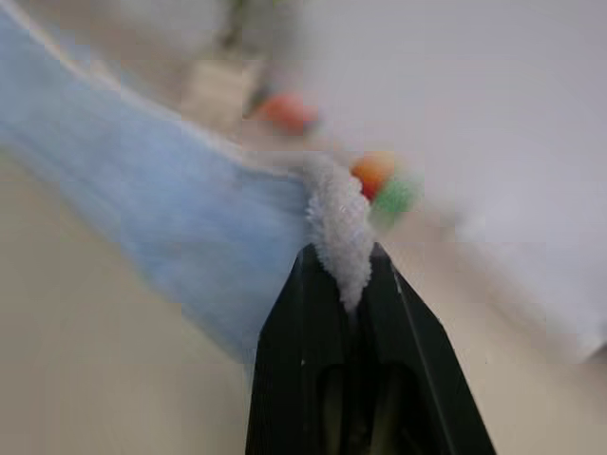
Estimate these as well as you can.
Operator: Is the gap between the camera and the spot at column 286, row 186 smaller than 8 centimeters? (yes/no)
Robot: No.
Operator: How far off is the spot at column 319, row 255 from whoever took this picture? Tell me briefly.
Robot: It's roughly 7.5 centimeters from the lens.
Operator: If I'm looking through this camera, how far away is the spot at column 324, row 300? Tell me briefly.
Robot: 6.7 centimeters, roughly.
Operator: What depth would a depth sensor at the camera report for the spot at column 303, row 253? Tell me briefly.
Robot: It's 7.7 centimeters away.
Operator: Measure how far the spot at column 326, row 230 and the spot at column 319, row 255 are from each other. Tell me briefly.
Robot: That's roughly 0.5 centimeters.
